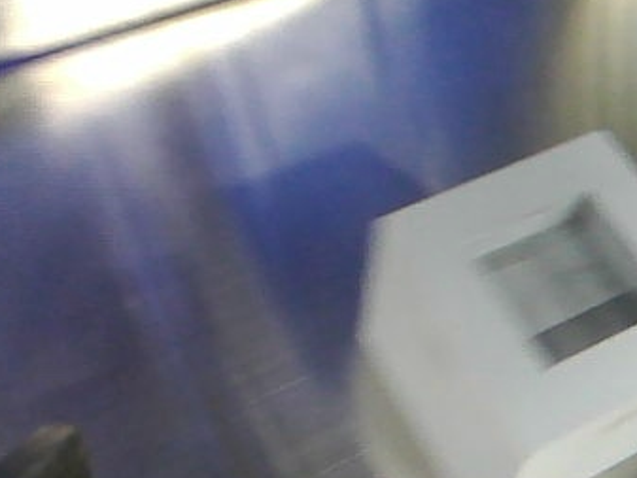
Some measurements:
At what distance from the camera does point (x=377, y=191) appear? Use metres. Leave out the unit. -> 0.412
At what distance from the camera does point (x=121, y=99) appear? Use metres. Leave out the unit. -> 0.440
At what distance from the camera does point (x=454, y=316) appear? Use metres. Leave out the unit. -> 0.285
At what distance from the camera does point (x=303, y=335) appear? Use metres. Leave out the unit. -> 0.368
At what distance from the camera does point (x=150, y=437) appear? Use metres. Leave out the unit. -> 0.341
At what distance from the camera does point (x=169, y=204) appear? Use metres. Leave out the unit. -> 0.405
